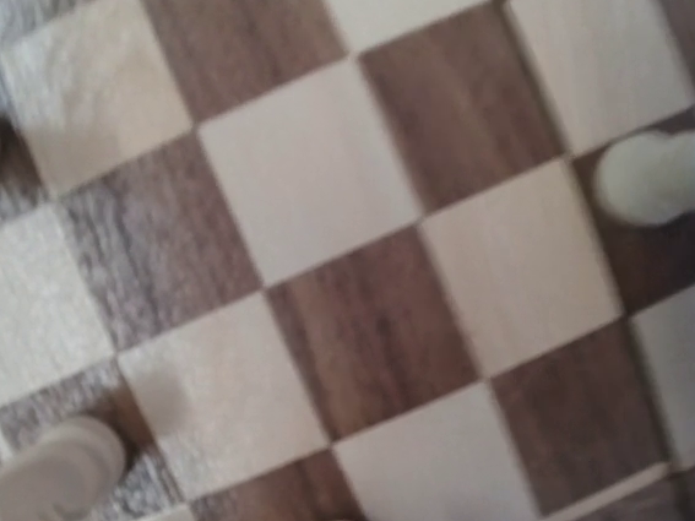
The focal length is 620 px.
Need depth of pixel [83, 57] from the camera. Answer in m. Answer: Somewhere near 0.105 metres.
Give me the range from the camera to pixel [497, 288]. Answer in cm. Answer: The depth is 10.9 centimetres.
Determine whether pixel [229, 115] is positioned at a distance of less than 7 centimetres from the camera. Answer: No.
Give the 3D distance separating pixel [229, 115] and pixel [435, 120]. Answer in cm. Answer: Looks like 3.6 centimetres.
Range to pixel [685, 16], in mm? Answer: Its depth is about 106 millimetres.
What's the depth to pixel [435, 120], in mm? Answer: 107 millimetres or so.
